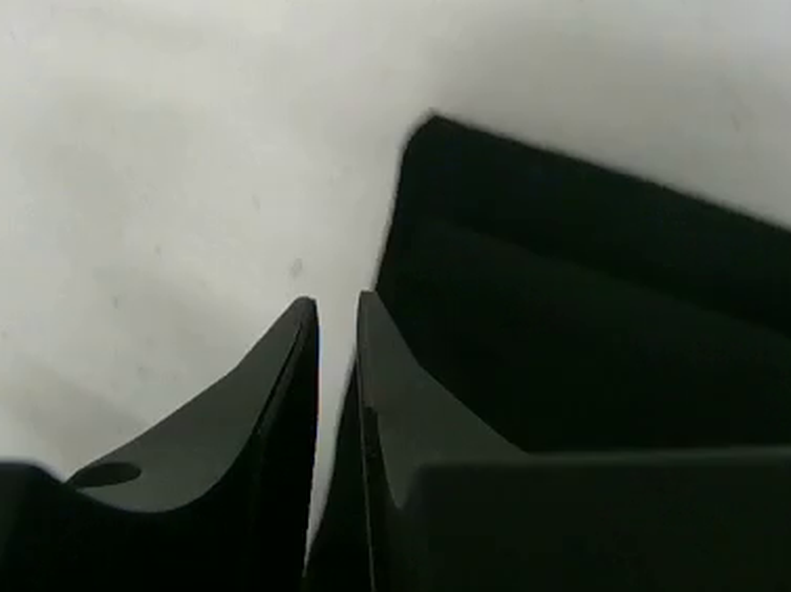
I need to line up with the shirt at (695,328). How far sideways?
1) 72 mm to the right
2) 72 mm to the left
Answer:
1
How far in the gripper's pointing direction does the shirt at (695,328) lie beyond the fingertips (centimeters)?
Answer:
0.6 cm.
